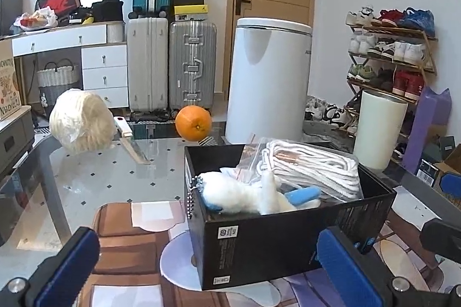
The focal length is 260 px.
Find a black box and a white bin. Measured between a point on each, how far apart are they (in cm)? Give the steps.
Black box: pixel (235, 249), depth ≈ 17.0 cm
White bin: pixel (270, 61), depth ≈ 37.8 cm
Gap across the image ≈ 22.0 cm
Depth gap = 37.8 - 17.0 = 20.8 cm
Straight-line distance = √(gap across the image² + depth gap²) = √(22.0² + 20.8²) = 30.3 cm
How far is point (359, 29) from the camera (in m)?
1.51
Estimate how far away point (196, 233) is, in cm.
19.6
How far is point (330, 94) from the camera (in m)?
2.28
